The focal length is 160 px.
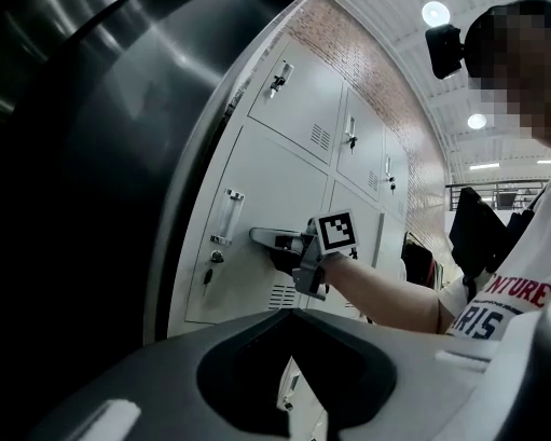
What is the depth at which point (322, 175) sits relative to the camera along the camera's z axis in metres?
0.438

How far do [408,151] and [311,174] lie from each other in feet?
7.990

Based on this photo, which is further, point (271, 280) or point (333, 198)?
point (333, 198)

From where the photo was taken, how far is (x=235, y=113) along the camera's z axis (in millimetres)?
327

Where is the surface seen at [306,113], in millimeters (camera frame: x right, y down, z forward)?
(85, -309, 423)

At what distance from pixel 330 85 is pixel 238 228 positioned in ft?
1.947

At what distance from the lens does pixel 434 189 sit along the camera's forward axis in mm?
2544

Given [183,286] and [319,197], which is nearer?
[183,286]

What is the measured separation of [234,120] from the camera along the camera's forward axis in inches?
12.83

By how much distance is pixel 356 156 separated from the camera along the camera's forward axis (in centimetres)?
52.0

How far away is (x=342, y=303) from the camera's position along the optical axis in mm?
458

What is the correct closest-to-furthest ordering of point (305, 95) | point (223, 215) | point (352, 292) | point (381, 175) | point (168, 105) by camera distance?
point (168, 105)
point (352, 292)
point (223, 215)
point (305, 95)
point (381, 175)

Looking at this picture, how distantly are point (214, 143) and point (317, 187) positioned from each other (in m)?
0.272

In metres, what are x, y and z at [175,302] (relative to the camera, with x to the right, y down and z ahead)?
(-0.188, 0.148, 0.255)

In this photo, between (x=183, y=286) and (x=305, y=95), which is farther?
(x=305, y=95)

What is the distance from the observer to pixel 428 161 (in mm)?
2436

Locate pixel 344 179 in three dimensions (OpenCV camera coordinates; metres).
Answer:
(0.215, -0.132, 0.481)

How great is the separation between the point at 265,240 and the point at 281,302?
18.1cm

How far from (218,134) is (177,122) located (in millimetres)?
222

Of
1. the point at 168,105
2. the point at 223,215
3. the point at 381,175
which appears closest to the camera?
the point at 168,105

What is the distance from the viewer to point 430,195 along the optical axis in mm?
2370

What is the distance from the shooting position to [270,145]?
365mm

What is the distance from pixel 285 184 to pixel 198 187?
18.8 cm
